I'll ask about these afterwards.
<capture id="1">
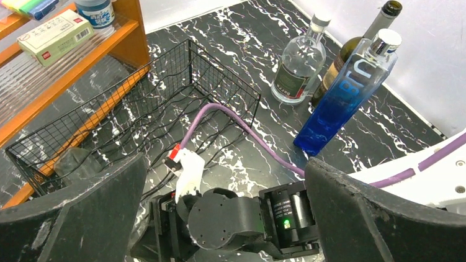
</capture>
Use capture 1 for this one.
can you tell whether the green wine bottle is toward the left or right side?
Right
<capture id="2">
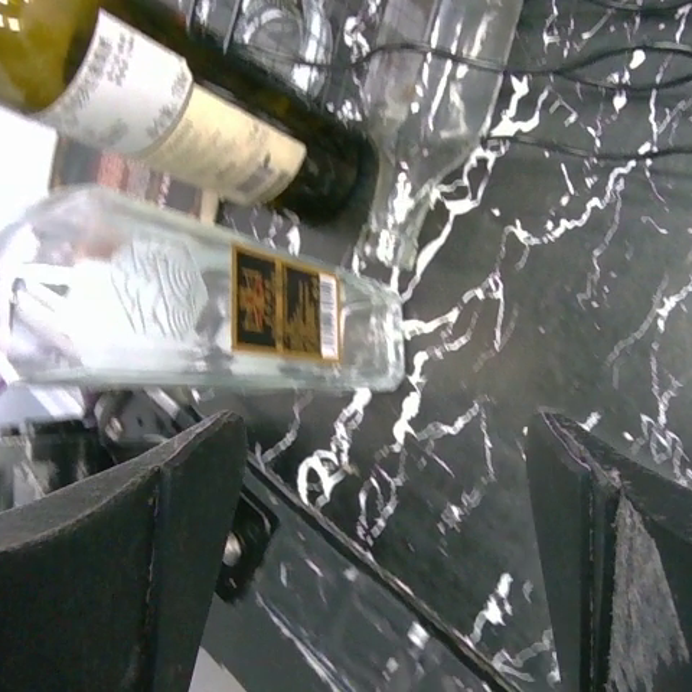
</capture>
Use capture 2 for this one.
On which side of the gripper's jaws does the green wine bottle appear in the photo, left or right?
Left
